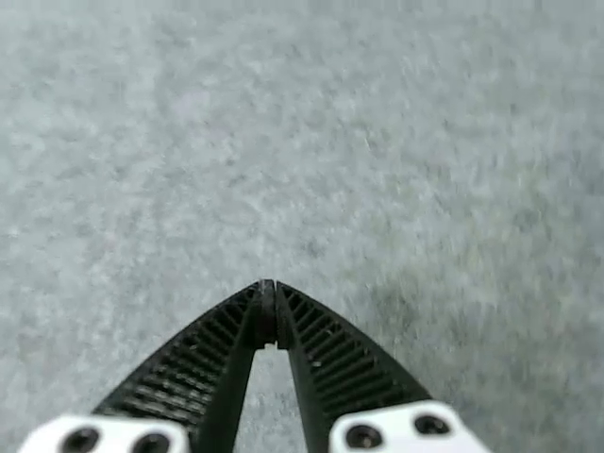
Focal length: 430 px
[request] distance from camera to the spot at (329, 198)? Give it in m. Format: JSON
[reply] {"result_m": 0.215}
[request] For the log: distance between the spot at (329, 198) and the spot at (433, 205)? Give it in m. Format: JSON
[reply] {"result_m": 0.050}
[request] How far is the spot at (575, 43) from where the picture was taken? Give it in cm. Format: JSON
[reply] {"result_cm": 23.5}
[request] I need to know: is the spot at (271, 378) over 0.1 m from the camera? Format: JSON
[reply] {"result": true}
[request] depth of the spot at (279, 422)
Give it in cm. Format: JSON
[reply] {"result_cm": 17.0}
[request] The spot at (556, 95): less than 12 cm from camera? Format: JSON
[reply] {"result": false}
